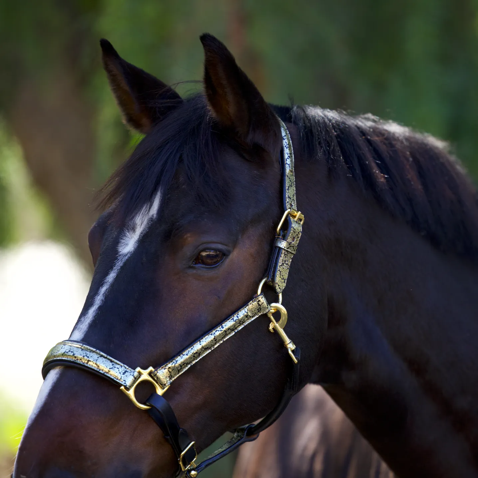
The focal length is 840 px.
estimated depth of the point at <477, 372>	1.41 meters
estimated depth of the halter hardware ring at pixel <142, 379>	1.20 meters
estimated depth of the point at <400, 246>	1.42 meters
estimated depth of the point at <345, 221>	1.38 meters
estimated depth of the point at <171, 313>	1.23 meters
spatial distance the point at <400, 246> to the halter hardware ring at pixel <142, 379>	0.50 meters
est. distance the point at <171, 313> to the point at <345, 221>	0.34 meters
